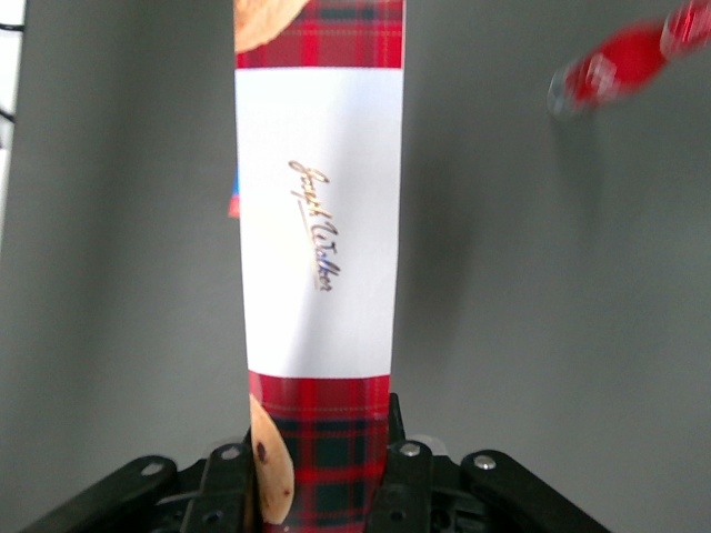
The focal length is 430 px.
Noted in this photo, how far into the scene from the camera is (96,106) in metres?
0.49

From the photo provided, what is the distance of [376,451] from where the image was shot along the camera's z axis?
0.12m

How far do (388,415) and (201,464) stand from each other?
0.06 meters

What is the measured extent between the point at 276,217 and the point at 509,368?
485 millimetres

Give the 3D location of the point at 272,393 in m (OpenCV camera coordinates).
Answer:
(-0.023, 0.033, 0.117)

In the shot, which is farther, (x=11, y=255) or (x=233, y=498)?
(x=11, y=255)

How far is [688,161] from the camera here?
0.51 m

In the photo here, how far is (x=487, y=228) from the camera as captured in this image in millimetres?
512

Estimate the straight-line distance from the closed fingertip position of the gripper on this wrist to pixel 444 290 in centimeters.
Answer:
37.3

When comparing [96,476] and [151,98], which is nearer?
[151,98]

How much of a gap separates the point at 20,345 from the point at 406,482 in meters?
0.60

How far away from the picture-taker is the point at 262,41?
102 mm

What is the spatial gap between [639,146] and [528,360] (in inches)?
11.30

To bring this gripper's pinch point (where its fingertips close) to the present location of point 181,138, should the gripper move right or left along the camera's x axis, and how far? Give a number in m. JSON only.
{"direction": "left", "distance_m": 0.194}

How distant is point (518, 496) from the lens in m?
0.10

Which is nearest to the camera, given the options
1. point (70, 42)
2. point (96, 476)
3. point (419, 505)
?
point (419, 505)

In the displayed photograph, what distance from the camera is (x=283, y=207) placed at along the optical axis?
10.9 cm

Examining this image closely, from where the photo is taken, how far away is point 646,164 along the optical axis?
1.672 ft

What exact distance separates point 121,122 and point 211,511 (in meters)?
0.53

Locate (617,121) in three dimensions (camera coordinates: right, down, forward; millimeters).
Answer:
(303, -177, 502)

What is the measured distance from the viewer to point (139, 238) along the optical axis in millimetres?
512

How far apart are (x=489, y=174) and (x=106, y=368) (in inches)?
20.35

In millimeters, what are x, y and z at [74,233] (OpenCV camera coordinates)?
(-339, -46, 511)

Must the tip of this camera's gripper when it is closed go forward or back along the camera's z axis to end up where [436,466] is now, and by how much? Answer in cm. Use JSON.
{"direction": "back", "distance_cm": 4.8}

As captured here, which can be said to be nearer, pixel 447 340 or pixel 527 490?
pixel 527 490

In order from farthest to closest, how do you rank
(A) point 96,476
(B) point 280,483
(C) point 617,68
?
(A) point 96,476 → (C) point 617,68 → (B) point 280,483

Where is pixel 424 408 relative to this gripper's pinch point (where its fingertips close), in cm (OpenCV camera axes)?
(9.4, 11.5, 36.8)
